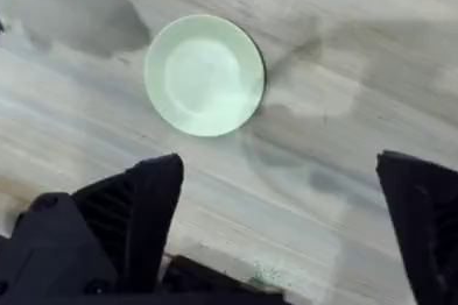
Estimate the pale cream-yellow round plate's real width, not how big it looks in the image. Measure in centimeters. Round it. 11 cm.
